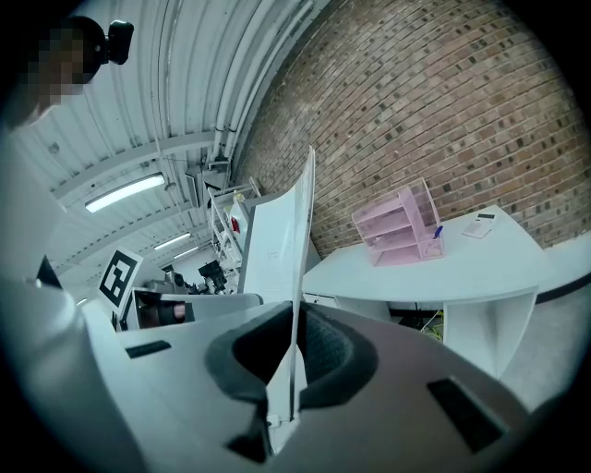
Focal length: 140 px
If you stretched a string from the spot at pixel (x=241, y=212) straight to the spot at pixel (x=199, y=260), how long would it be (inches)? 158.8 in
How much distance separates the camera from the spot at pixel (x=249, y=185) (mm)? 1781 mm
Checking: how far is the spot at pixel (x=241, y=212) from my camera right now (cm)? 106.5 cm
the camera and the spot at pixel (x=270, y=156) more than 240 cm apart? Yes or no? No
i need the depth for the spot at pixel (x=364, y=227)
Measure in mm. 617 mm
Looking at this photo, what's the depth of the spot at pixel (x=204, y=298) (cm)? 10.3 cm
